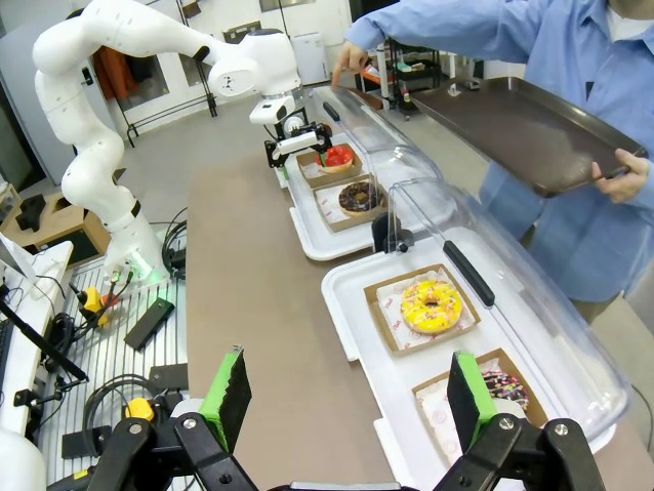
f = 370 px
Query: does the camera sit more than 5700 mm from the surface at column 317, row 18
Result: No
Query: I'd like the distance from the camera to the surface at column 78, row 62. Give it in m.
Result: 0.581 m
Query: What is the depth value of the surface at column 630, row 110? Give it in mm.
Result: 390 mm
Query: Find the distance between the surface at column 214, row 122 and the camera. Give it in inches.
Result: 141.1 in
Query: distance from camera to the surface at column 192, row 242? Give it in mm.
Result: 811 mm
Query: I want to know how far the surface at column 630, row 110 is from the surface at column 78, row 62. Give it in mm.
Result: 990 mm
